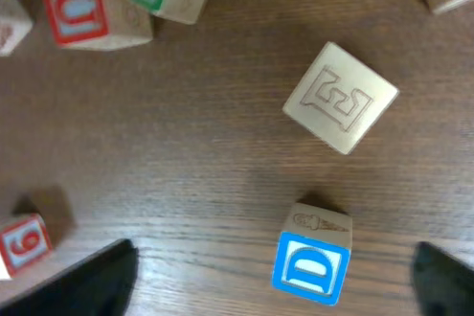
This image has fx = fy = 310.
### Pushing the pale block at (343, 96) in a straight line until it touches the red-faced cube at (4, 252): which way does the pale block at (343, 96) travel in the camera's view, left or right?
left

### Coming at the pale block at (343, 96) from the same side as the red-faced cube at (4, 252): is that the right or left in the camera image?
left

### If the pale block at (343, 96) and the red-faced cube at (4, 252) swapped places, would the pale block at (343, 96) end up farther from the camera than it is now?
yes

